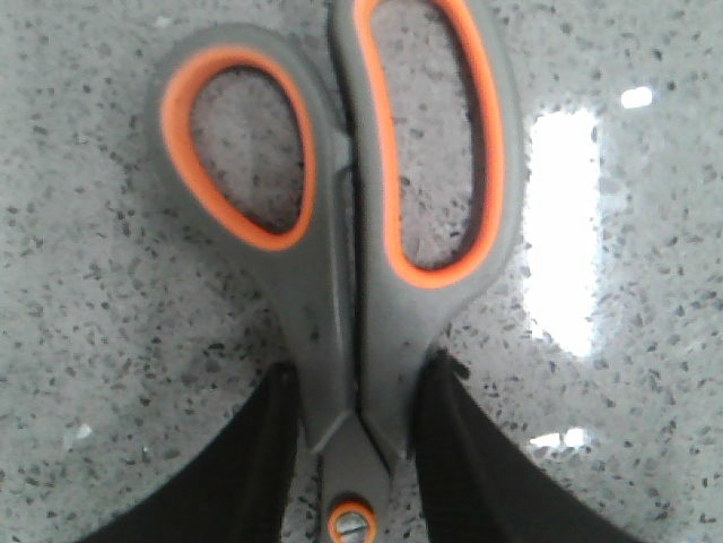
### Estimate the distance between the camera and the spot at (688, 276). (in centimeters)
11.8

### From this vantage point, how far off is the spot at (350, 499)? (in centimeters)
11.4

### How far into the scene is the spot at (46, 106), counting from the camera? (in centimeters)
12.9

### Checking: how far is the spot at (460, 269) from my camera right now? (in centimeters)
11.1

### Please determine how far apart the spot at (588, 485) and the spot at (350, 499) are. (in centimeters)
5.3

